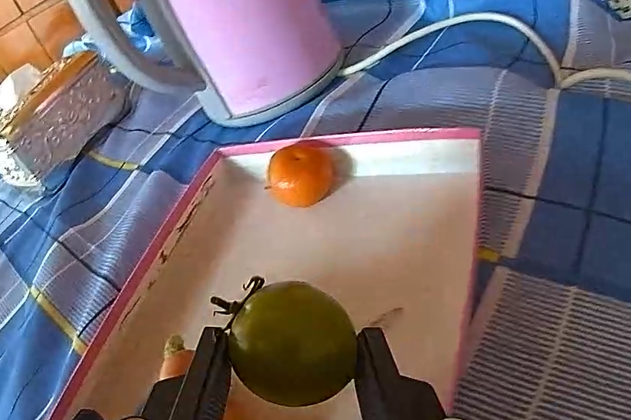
Does the orange @ <302, 168> measure less than 0.02 m from side to side? (yes/no)
No.
Determine whether the green fruit @ <289, 337> is narrower than 0.021 m. (yes/no)
No.
I need the actual distance from the blue cloth @ <629, 330> to the orange @ <302, 168>, not the on-screen one. No need to be exact.
0.20 m.
What is the depth value of the orange @ <302, 168>? No need to be exact.
0.28 m.
the green fruit @ <289, 337> or the blue cloth @ <629, 330> nearer to camera
The green fruit.
